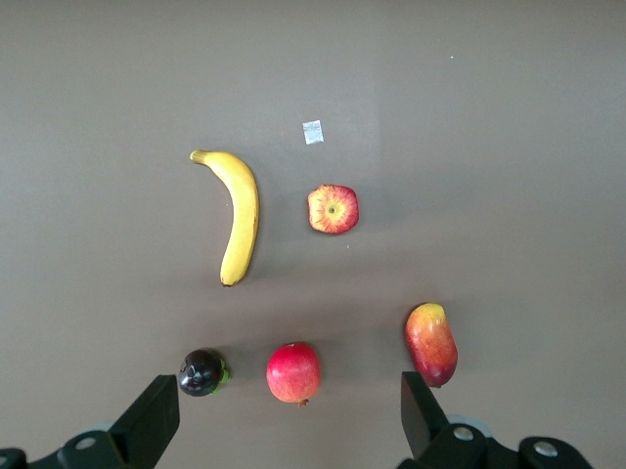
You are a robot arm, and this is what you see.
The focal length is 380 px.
camera range to the small pale tag @ <311, 132> (centimeters): 52.5
depth of the spot at pixel <290, 59> (centimeters): 51.1
estimated 3D distance, the small pale tag @ <311, 132> to the spot at pixel <602, 164> (centimeters): 41.8
the spot at pixel <209, 81> distance to camera (centimeters): 51.3
